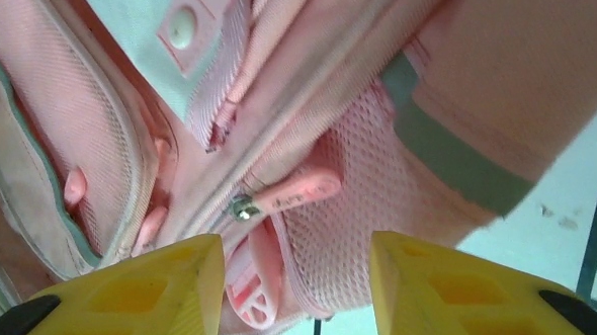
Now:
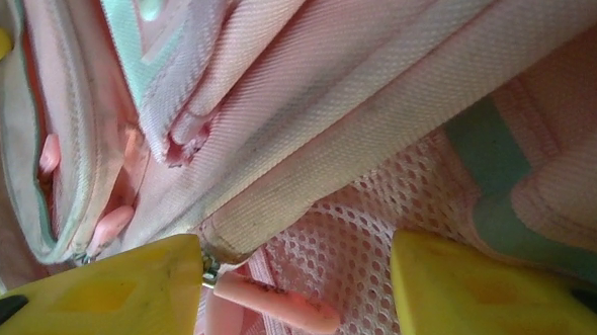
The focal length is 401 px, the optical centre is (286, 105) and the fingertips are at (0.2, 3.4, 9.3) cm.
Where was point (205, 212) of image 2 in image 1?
[247, 166]
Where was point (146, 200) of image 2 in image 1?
[184, 189]
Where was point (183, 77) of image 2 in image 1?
[226, 75]
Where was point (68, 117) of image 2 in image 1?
[111, 139]
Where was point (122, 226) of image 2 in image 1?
[160, 223]
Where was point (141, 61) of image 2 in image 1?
[180, 77]
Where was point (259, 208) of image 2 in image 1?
[286, 148]
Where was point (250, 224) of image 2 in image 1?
[280, 162]
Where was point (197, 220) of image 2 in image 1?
[241, 175]
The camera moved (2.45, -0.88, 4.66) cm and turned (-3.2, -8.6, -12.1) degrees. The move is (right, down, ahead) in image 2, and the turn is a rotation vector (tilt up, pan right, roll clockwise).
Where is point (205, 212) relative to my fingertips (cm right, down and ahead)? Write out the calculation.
Same point in image 1: (247, 166)
Lens distortion: small
Corrected for the turn = (247, 166) rotated by (3.2, 8.6, 12.1) degrees = (298, 140)
Shift in x = 298 - 205 = 93 px
Pixels from centre = 298 - 286 = 12 px
Depth = (focal length * move right - pixels from centre * move ahead) / shift = (401 * 2.45 - 12 * 4.66) / 93 = (982.45 - 55.92) / 93 = 926.53 / 93 = 10.0 cm
Right of the camera = (x - centre x) * depth / focal length = (205 - 286) * 10.0 / 401 = -2.0 cm
Down from the camera = (y - centre y) * depth / focal length = (212 - 105) * 10.0 / 401 = 2.7 cm
Offset = (right, down, depth) - fingertips = (-2.0, 2.7, 10.0) - (0.2, 3.4, 9.3) = (-2.2, -0.7, 0.7) cm
Between the fingers? maybe
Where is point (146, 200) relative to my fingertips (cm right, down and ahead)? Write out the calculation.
Same point in image 1: (184, 189)
Lens distortion: small
Corrected for the turn = (184, 189) rotated by (3.2, 8.6, 12.1) degrees = (234, 148)
Shift in x = 234 - 146 = 88 px
Pixels from centre = 234 - 286 = -52 px
Depth = (focal length * move right - pixels from centre * move ahead) / shift = (401 * 2.45 - (-52) * 4.66) / 88 = (982.45 - (-242.32)) / 88 = 1224.77 / 88 = 13.9 cm
Right of the camera = (x - centre x) * depth / focal length = (146 - 286) * 13.9 / 401 = -4.9 cm
Down from the camera = (y - centre y) * depth / focal length = (200 - 105) * 13.9 / 401 = 3.3 cm
Offset = (right, down, depth) - fingertips = (-4.9, 3.3, 13.9) - (0.2, 3.4, 9.3) = (-5.1, -0.1, 4.6) cm
Between the fingers? no
